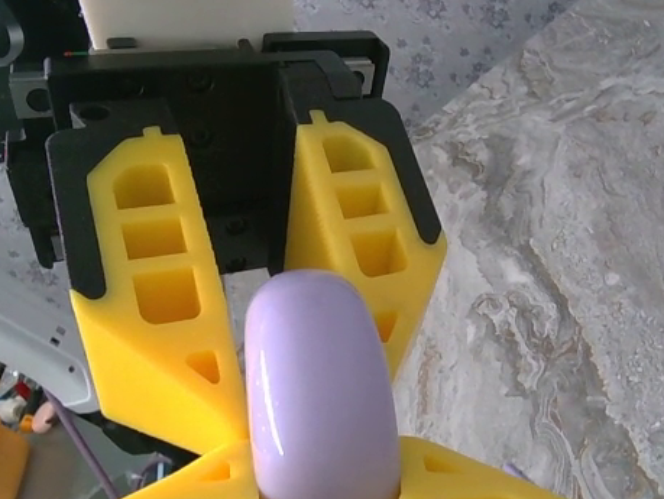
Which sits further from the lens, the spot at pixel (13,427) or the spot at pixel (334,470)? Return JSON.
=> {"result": "spot at pixel (13,427)"}
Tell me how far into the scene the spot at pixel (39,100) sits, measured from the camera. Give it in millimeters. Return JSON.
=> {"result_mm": 131}
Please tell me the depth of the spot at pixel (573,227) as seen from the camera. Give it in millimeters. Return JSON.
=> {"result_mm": 471}
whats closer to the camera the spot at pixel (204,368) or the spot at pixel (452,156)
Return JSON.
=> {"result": "spot at pixel (204,368)"}
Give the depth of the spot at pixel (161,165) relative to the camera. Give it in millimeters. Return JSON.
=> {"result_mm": 111}
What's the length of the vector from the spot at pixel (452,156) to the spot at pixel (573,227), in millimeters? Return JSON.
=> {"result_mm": 197}
